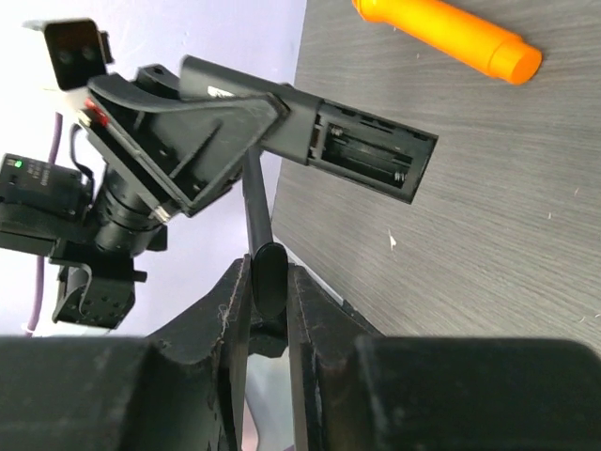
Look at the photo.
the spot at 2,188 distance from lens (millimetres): 262
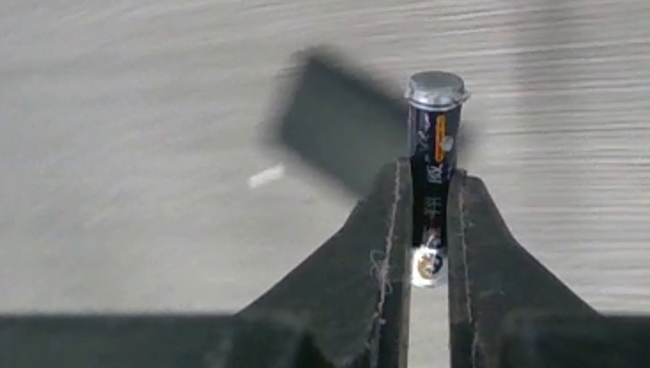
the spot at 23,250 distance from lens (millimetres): 345
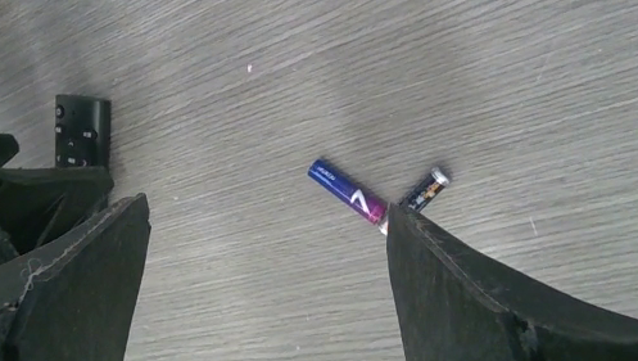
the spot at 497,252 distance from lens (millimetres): 269
